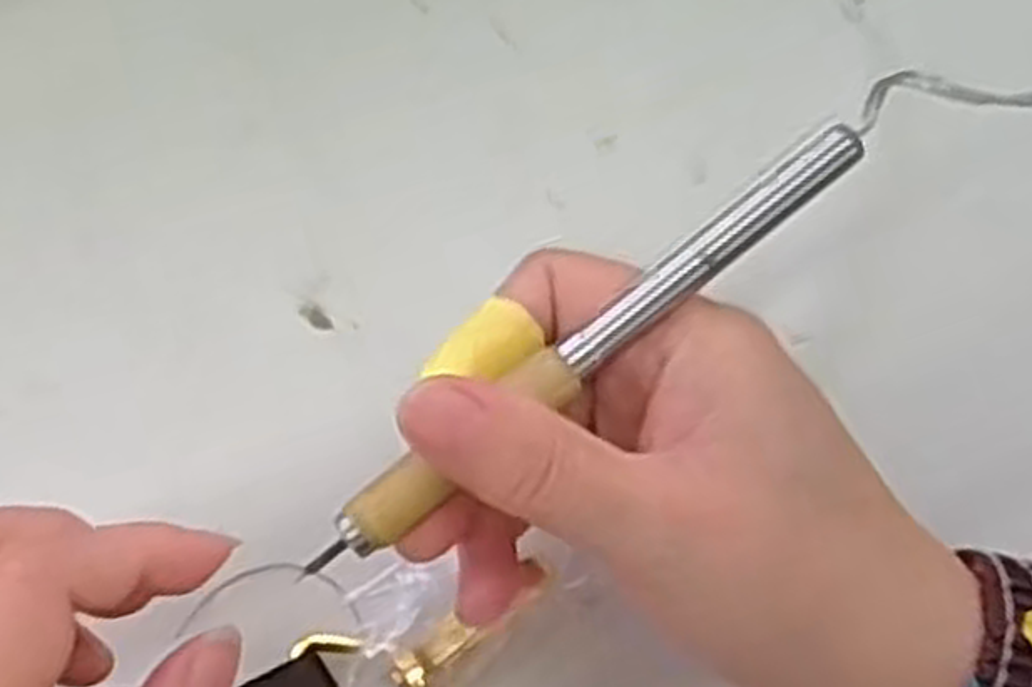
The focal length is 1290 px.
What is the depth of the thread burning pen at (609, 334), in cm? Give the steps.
Edges: (306, 575), (850, 128)
Real size across the line of sight ≈ 13.5 cm
Size in the image = √((850 − 306)² + (575 − 128)²) = 704 px
Distance = focal length × real size ÷ size in the image = 1290 × 13.5 ÷ 704 = 24.7 cm
